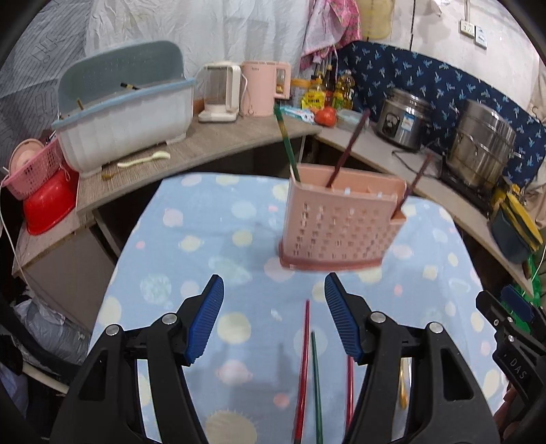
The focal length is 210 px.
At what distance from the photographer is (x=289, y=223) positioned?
27.4 centimetres

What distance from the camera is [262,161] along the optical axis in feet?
3.273

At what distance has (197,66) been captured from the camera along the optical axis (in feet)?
1.976

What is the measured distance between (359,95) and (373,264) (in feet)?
3.931

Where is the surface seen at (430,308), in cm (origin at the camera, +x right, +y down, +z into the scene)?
(27.4, 15.0, 26.6)

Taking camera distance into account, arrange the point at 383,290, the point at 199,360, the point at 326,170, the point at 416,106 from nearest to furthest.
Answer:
the point at 199,360 → the point at 326,170 → the point at 383,290 → the point at 416,106

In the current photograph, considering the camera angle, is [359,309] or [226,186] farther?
[226,186]

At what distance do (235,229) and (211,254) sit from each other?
67mm

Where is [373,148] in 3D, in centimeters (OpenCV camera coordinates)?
(38.8, -28.5, 71.3)

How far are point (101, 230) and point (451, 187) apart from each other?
3.811 ft

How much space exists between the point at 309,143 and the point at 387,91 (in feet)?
2.134

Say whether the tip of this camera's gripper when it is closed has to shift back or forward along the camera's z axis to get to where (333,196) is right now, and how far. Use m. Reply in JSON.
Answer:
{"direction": "forward", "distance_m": 0.103}

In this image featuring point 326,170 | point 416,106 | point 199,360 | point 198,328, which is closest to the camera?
point 198,328

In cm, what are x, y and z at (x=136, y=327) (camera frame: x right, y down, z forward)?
(-19.0, 14.7, 22.0)

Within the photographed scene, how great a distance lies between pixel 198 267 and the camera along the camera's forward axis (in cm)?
30.8

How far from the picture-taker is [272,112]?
77.6 centimetres

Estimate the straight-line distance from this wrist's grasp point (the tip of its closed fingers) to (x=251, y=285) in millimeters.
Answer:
180

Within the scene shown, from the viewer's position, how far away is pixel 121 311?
0.228 m

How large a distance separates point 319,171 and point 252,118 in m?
0.570

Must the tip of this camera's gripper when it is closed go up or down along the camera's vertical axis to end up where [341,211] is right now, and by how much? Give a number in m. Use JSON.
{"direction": "up", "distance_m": 0.047}

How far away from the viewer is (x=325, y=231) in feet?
0.884

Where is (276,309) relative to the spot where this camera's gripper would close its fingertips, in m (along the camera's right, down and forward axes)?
(0.005, 0.087, 0.144)

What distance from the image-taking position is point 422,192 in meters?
0.520

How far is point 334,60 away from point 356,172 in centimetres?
116.5

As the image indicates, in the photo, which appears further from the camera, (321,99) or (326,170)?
(321,99)

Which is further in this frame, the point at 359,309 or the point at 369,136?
the point at 369,136

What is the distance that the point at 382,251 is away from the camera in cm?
31.3
